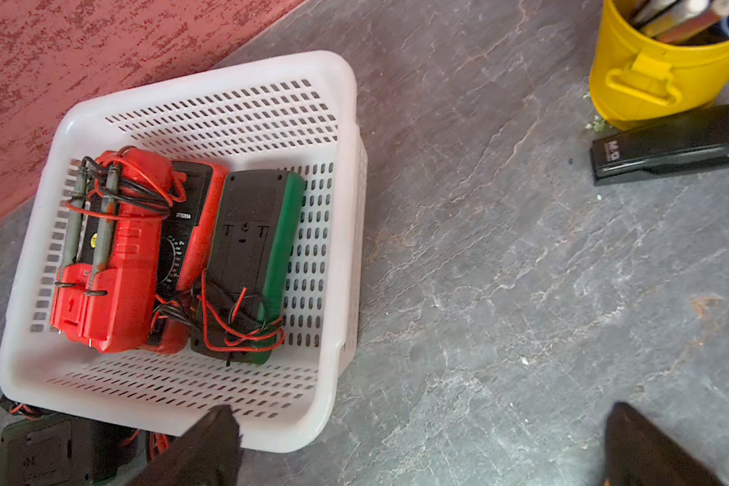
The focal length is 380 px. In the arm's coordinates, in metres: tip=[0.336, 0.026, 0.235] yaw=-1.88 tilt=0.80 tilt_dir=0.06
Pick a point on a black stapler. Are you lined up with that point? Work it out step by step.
Black stapler: pixel (705, 139)
Spot straight below the gripper: (517, 358)
Error right in the picture ~ 0.134 m
Error up in the picture ~ 0.135 m
Picture right, in the arm's axes = (cos(yaw), sin(yaw)) = (cos(-1.88), sin(-1.88)) = (-0.304, -0.953)
Picture up, in the arm's axes = (-sin(yaw), cos(yaw)) = (0.953, -0.304)
Move = error right * picture right + error up * picture up = 0.134 * (-0.304, -0.953) + 0.135 * (0.953, -0.304) = (0.088, -0.169) m
Goal = tip + move = (0.336, 0.026) + (0.088, -0.169) = (0.424, -0.143) m
Length of the move = sqrt(0.088**2 + (-0.169)**2) = 0.191 m
Lined up (within 0.02 m)? 0.191 >= 0.02, so no
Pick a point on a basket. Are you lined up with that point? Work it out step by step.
Basket: pixel (267, 113)
Spot straight below the gripper: (517, 358)
Error right in the picture ~ -0.207 m
Error up in the picture ~ 0.201 m
Picture right, in the arm's axes = (cos(yaw), sin(yaw)) = (cos(-1.88), sin(-1.88)) = (-0.304, -0.953)
Picture up, in the arm's axes = (-sin(yaw), cos(yaw)) = (0.953, -0.304)
Move = error right * picture right + error up * picture up = -0.207 * (-0.304, -0.953) + 0.201 * (0.953, -0.304) = (0.254, 0.136) m
Goal = tip + move = (0.336, 0.026) + (0.254, 0.136) = (0.590, 0.162) m
Length of the move = sqrt(0.254**2 + 0.136**2) = 0.288 m
Lined up (within 0.02 m)? 0.288 >= 0.02, so no
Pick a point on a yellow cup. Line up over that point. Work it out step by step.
Yellow cup: pixel (652, 80)
Spot straight below the gripper: (517, 358)
Error right in the picture ~ 0.100 m
Error up in the picture ~ 0.158 m
Picture right, in the arm's axes = (cos(yaw), sin(yaw)) = (cos(-1.88), sin(-1.88)) = (-0.304, -0.953)
Picture up, in the arm's axes = (-sin(yaw), cos(yaw)) = (0.953, -0.304)
Move = error right * picture right + error up * picture up = 0.100 * (-0.304, -0.953) + 0.158 * (0.953, -0.304) = (0.120, -0.143) m
Goal = tip + move = (0.336, 0.026) + (0.120, -0.143) = (0.456, -0.117) m
Length of the move = sqrt(0.120**2 + (-0.143)**2) = 0.187 m
Lined up to begin with (within 0.02 m)? 0.187 >= 0.02, so no
